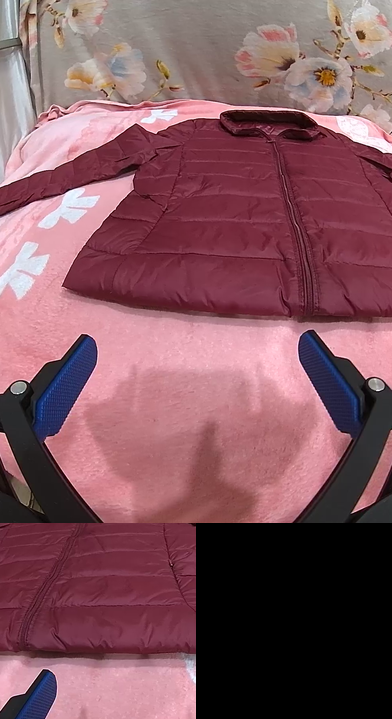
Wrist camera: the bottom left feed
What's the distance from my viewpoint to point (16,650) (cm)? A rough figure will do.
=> about 25 centimeters
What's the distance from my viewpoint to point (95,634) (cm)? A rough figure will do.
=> about 23 centimeters
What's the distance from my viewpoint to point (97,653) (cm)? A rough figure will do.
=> about 25 centimeters
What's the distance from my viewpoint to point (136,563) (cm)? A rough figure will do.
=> about 32 centimeters
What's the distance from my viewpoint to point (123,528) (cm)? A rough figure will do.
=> about 41 centimeters
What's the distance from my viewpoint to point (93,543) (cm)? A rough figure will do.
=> about 38 centimeters
